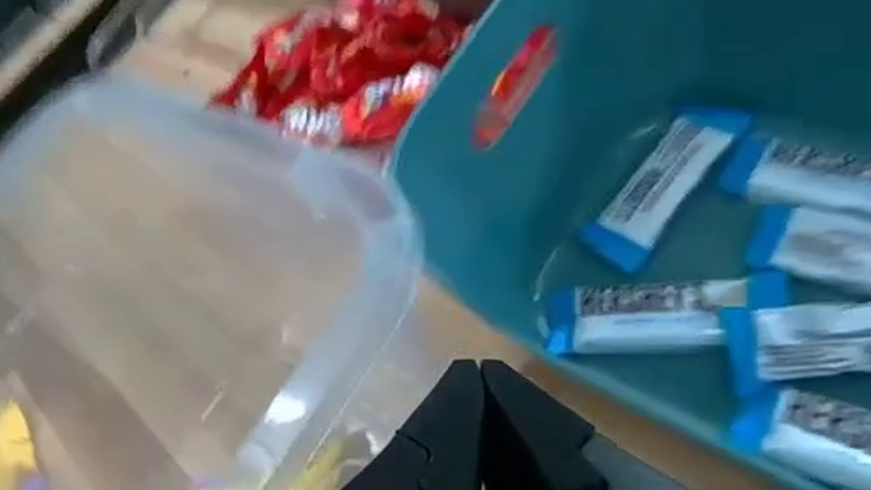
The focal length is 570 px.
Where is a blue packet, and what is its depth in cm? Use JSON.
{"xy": [621, 235], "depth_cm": 26.4}
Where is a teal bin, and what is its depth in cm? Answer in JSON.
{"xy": [836, 50], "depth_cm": 22.5}
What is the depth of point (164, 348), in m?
0.34
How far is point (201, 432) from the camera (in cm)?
30.6
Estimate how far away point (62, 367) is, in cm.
36.7
